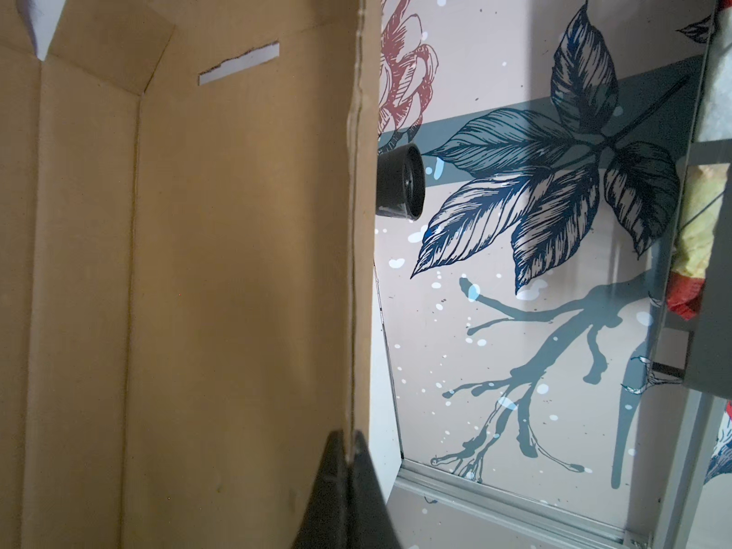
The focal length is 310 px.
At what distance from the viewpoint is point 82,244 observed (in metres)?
0.157

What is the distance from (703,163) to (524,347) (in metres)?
0.331

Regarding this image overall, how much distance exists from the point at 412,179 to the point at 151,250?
217mm

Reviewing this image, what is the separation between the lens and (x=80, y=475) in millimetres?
158

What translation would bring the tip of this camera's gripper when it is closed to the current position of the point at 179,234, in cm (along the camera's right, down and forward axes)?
(-9.7, -7.0, 7.0)

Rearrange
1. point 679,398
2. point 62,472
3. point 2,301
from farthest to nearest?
point 679,398 → point 62,472 → point 2,301

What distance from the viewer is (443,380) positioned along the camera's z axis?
0.599 m

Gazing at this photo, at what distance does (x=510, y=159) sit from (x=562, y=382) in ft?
1.096

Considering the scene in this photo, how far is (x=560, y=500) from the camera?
57.9 centimetres

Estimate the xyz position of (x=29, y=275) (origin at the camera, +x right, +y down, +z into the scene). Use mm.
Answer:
(-163, 0, 139)

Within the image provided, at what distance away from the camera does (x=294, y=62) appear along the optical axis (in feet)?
0.444

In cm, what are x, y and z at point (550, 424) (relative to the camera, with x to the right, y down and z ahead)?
(30.5, 23.5, 54.1)

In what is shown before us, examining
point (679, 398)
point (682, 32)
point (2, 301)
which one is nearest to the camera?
point (2, 301)

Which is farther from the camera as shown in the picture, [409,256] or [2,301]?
[409,256]

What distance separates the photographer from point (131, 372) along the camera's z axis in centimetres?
17.6

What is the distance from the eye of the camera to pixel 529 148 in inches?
16.39

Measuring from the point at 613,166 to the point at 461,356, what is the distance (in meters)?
0.339

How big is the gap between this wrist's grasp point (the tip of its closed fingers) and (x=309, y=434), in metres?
0.041

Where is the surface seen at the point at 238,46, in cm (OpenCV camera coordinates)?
(-6.4, -10.6, 14.8)

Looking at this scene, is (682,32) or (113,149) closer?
(113,149)

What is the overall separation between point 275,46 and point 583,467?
693 mm

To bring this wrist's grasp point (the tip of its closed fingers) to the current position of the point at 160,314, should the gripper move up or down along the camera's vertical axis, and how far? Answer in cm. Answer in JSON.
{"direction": "up", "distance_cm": 2.8}

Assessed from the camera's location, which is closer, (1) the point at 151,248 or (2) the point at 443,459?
(1) the point at 151,248

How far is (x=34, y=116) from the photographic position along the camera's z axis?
13.9cm

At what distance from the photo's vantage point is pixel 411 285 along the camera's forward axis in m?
0.553

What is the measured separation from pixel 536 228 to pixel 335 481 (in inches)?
18.12

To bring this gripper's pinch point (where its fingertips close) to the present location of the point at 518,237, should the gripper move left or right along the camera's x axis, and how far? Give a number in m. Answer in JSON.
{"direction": "right", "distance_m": 0.226}
